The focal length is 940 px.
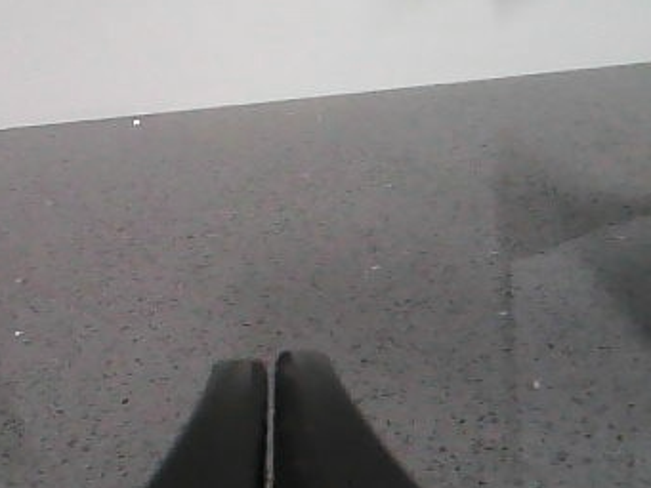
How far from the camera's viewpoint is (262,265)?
0.393 metres

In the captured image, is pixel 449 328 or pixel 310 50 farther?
pixel 310 50

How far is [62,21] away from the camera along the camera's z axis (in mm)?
624

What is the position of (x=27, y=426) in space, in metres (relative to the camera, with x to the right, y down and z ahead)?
(-0.094, 0.057, 0.298)

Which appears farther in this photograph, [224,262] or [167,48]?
[167,48]

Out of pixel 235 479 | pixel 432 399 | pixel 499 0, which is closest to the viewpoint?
pixel 235 479

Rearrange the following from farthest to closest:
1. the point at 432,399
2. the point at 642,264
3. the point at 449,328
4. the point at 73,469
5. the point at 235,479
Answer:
the point at 642,264 > the point at 449,328 > the point at 432,399 > the point at 73,469 > the point at 235,479

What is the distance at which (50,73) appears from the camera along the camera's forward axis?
638 mm

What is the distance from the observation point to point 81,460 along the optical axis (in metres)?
0.281

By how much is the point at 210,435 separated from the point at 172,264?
12.21 inches

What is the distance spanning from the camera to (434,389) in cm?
30.6

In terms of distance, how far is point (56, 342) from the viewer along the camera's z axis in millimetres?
344

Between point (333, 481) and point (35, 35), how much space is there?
597mm

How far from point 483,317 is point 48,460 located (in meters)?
0.157

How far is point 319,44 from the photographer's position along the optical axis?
64.0 centimetres

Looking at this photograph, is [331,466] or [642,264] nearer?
[331,466]

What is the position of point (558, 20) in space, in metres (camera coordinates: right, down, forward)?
(0.157, -0.152, 0.642)

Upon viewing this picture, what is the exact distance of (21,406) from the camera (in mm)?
307

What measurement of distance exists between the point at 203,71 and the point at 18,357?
34.7cm

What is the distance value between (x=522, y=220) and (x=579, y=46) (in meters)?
0.274

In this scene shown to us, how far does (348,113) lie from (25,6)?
9.20 inches

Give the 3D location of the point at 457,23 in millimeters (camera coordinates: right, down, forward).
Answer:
(90, -150, 639)

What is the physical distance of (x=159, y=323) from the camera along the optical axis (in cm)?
35.4
